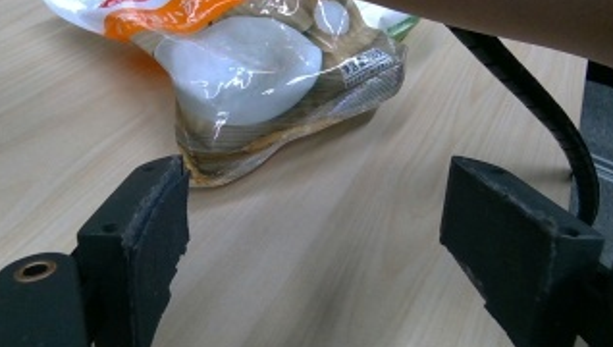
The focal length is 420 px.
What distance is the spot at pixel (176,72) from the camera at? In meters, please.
Roughly 0.204 meters.
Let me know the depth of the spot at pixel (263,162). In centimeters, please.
Roughly 22.5 centimeters.
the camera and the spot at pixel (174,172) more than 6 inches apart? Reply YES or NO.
NO.
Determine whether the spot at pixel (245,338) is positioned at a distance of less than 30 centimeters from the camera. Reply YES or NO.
YES.
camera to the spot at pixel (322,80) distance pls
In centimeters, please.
Roughly 21.9 centimeters.
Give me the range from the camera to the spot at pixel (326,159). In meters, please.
Roughly 0.233 meters.
